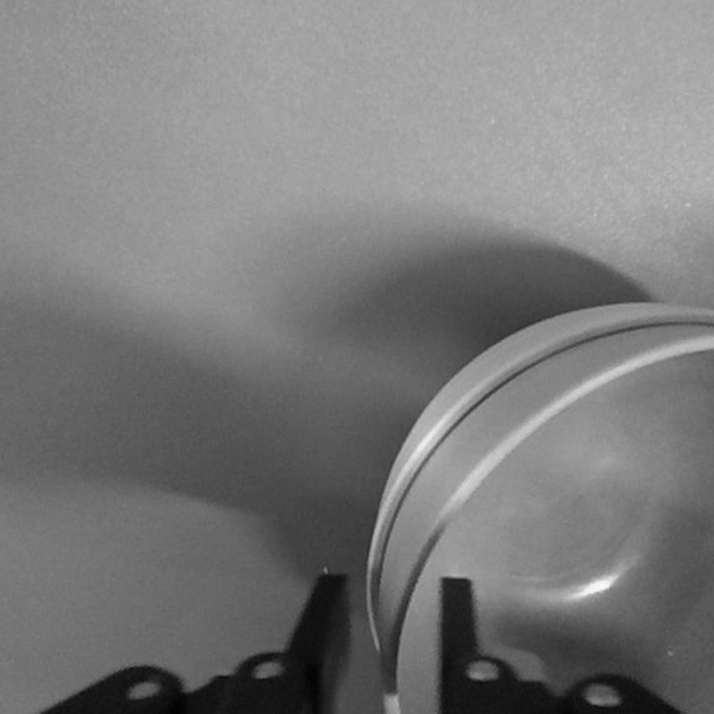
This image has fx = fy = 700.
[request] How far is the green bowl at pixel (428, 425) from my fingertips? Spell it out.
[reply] Six centimetres.
